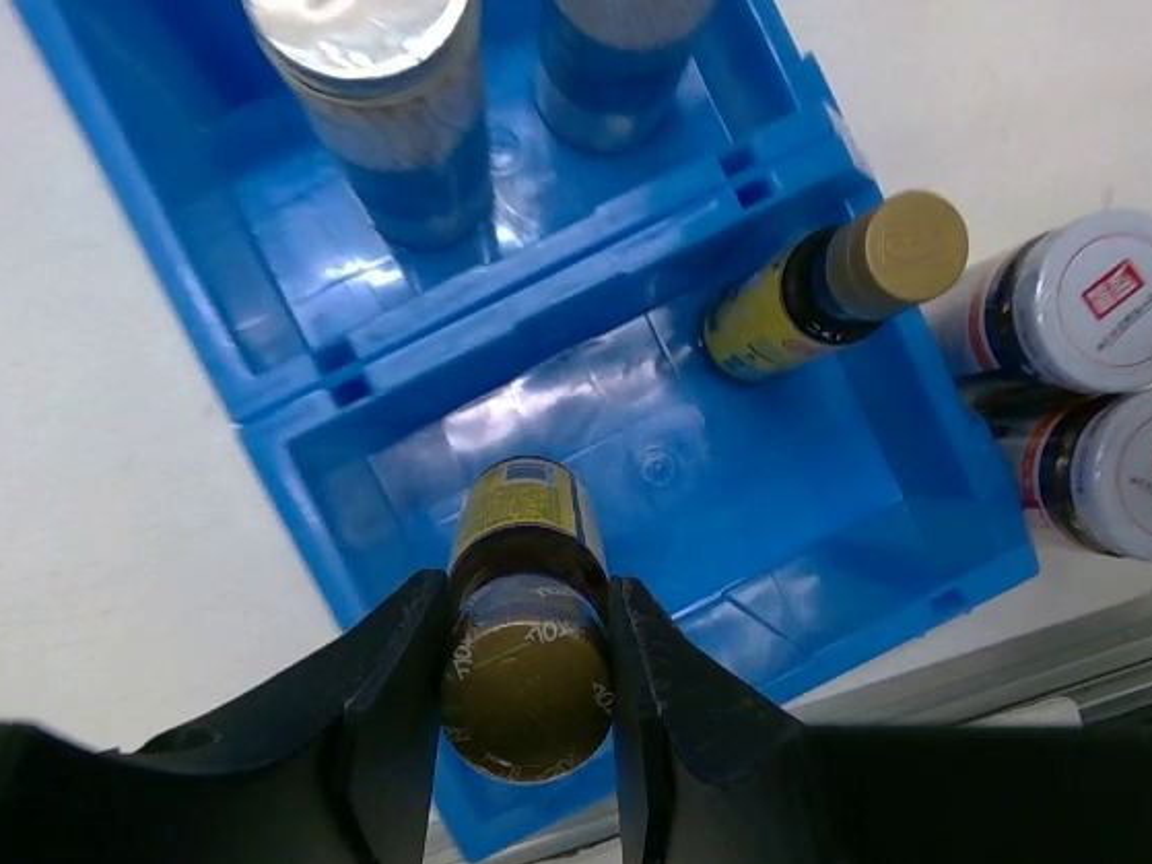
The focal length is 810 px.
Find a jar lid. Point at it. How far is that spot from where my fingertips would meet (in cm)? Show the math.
Where the fingertips would meet: at (528, 593), depth: about 14.9 cm
Jar lid: at (1111, 289), depth: about 26.8 cm
Forward = object depth - fingertip depth = 26.8 - 14.9 = 11.9 cm
Right of the fingertips: about 19.1 cm
Down from the fingertips: about -8.8 cm
Straight-line distance = sqrt(forward^2 + right^2 + down^2) = sqrt(11.9^2 + 19.1^2 + (-8.8)^2) = 24.2 cm
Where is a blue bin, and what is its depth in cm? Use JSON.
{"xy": [287, 287], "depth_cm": 34.4}
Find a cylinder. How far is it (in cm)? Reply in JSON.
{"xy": [617, 56], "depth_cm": 26.0}
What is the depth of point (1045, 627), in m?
0.37
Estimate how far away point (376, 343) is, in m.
0.24
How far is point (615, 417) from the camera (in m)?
0.35
